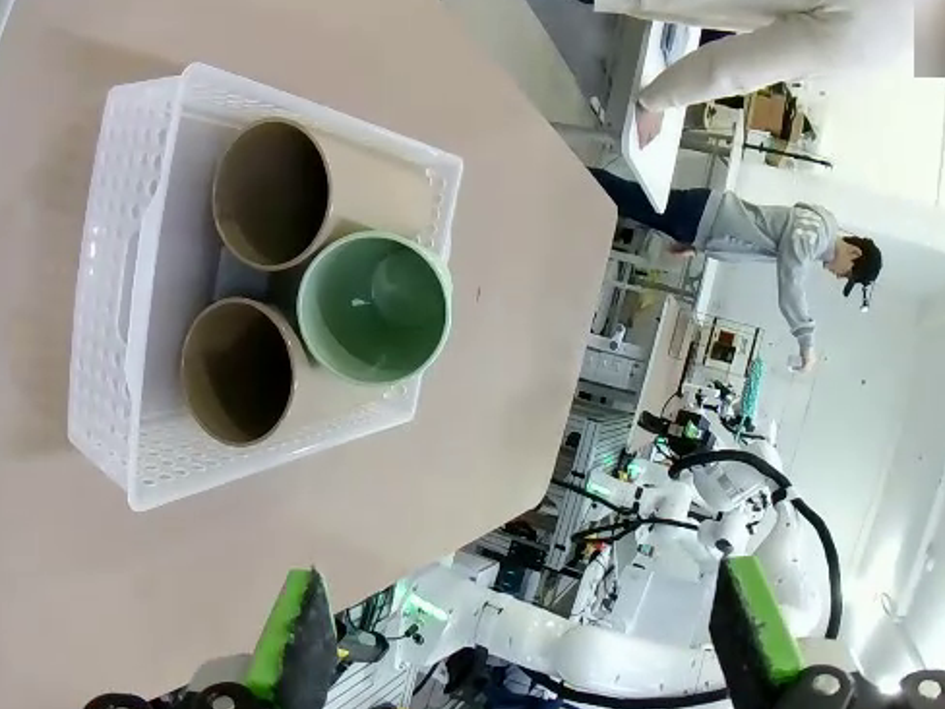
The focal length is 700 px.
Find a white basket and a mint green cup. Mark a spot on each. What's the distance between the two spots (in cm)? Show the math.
White basket: pixel (152, 266), depth ≈ 27.9 cm
Mint green cup: pixel (376, 291), depth ≈ 40.7 cm
Difference across the image ≈ 7.9 cm
Depth difference = 40.7 - 27.9 = 12.8 cm
Total distance = √(difference across the image² + depth difference²) = √(7.9² + 12.8²) = 15.0 cm
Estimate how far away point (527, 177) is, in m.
0.817
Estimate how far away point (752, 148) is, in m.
3.996
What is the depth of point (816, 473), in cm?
455.3
